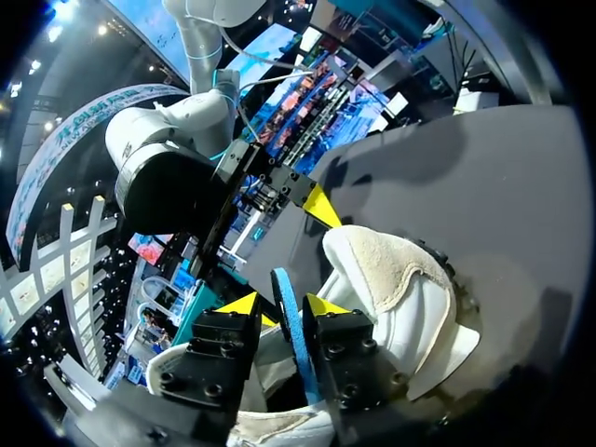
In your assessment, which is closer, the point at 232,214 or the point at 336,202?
the point at 232,214

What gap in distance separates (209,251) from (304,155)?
2.456m

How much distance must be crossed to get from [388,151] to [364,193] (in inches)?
4.06

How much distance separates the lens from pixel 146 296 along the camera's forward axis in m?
4.585

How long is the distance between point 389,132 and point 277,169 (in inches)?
14.01

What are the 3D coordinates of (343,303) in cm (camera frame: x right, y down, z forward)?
(3.4, 5.3, 11.9)

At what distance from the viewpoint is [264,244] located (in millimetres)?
852

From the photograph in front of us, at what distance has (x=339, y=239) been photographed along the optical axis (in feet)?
0.288

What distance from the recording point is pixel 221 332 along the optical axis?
0.066 meters

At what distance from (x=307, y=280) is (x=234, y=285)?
0.199 m

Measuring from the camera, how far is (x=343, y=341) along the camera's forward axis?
65 mm

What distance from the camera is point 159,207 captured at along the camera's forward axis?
12.0cm

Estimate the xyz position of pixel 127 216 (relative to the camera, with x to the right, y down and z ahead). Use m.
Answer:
(-0.109, -0.004, 0.097)

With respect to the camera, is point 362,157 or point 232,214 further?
point 362,157

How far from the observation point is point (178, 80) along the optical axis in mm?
3785

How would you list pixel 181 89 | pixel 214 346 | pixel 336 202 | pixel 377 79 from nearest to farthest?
pixel 214 346, pixel 336 202, pixel 377 79, pixel 181 89

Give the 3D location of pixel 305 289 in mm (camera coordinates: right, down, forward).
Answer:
(24, 113, 324)

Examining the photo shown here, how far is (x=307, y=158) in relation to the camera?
244.6cm

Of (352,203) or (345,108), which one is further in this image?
(345,108)

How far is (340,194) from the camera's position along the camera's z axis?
1.422 feet

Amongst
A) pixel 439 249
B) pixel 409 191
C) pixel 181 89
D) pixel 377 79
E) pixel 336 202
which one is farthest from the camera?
pixel 181 89

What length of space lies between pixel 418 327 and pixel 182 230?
0.602 ft

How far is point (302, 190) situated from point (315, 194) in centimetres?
1.0
